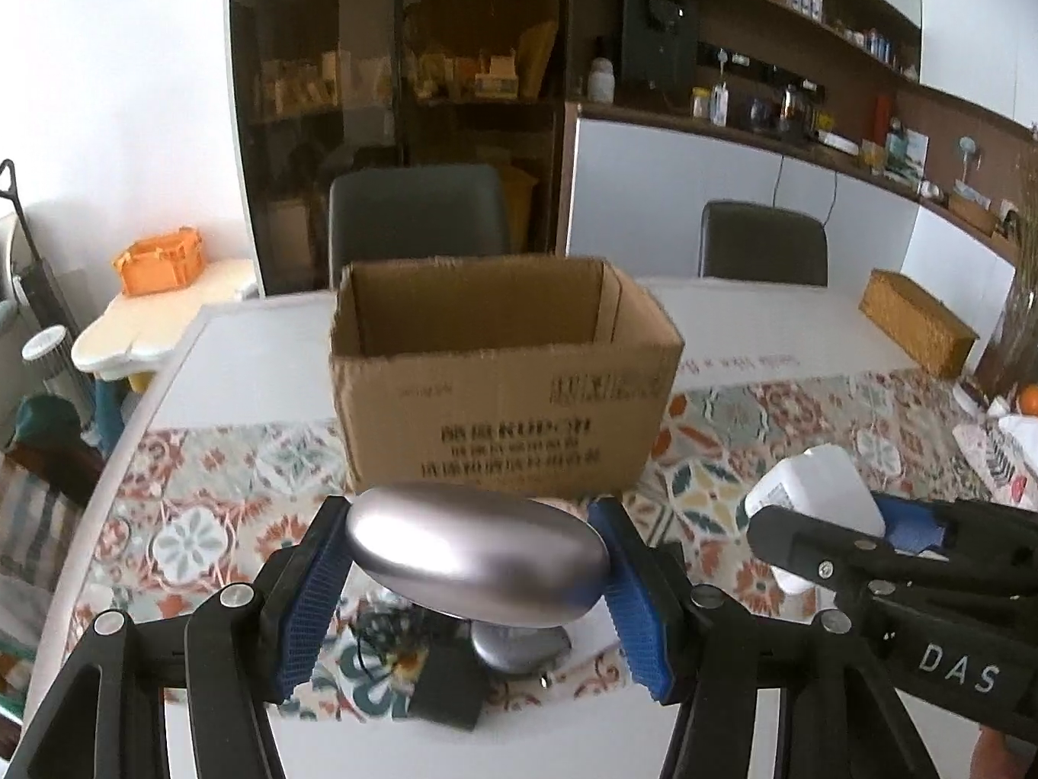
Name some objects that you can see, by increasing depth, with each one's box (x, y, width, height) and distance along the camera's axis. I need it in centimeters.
cardboard box: [331, 256, 352, 241], 28.7 cm
dark gray chair: [699, 200, 129, 87], 75.2 cm
dark gray chair: [328, 165, 182, 122], 94.9 cm
orange plastic basket: [113, 227, 93, 70], 124.0 cm

